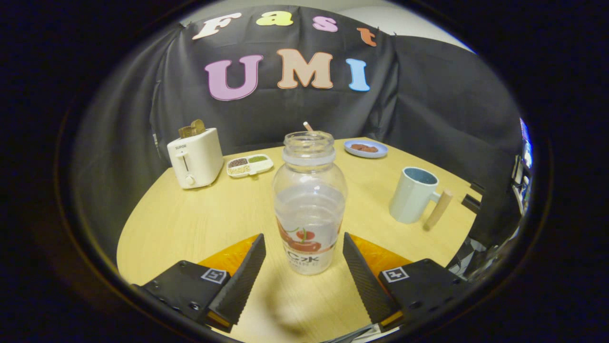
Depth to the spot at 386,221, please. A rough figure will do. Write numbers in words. twenty-seven centimetres
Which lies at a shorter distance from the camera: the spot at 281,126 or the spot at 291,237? the spot at 291,237
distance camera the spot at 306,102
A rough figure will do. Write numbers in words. seventy-three centimetres
